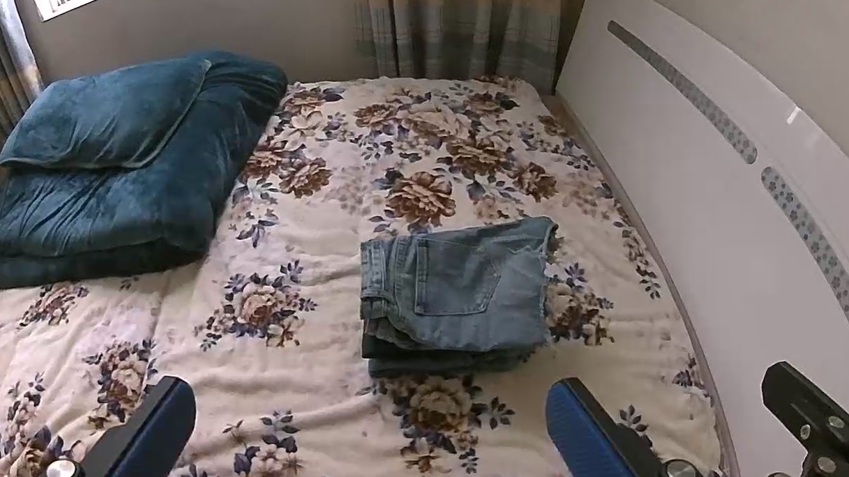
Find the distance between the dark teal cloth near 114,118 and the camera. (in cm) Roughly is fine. 95 cm
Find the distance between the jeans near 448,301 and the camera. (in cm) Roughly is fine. 66 cm
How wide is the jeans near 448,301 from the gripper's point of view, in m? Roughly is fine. 0.26 m
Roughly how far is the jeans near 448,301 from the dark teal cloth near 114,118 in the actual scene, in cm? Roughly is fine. 94 cm
